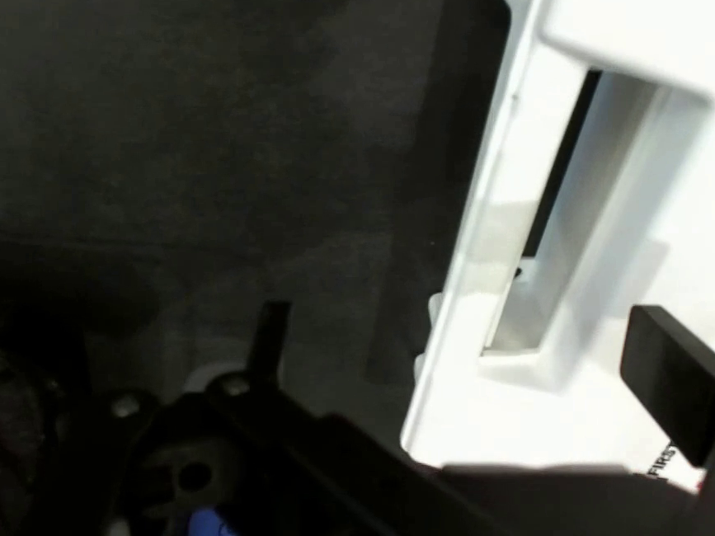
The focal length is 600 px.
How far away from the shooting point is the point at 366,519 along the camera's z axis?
0.08 meters

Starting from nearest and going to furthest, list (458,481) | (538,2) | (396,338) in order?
1. (458,481)
2. (538,2)
3. (396,338)

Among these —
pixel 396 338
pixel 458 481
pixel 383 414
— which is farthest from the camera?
pixel 383 414

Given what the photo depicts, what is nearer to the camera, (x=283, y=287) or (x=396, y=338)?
(x=283, y=287)

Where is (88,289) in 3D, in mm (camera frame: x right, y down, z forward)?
(-109, 9, 245)

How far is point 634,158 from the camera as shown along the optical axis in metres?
0.17

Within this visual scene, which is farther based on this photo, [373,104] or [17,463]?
[17,463]

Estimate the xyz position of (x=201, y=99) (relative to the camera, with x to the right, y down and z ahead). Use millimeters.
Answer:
(-51, -56, 198)

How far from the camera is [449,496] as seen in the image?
78 millimetres

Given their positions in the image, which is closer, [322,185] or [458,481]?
[458,481]

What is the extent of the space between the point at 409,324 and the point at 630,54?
0.517 ft

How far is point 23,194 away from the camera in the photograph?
21.5cm

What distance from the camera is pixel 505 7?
0.616 feet

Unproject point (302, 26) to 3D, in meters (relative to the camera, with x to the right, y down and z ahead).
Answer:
(-0.017, -0.075, 0.186)

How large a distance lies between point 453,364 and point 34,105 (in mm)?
165

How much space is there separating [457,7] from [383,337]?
0.478ft

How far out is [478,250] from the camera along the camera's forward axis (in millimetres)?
186

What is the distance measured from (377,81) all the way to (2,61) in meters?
0.12

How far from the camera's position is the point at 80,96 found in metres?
0.19

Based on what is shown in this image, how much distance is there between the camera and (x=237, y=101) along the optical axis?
7.85 inches

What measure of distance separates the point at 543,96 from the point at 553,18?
21 millimetres

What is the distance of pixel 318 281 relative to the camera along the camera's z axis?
252 mm

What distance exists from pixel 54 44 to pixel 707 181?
0.19 m
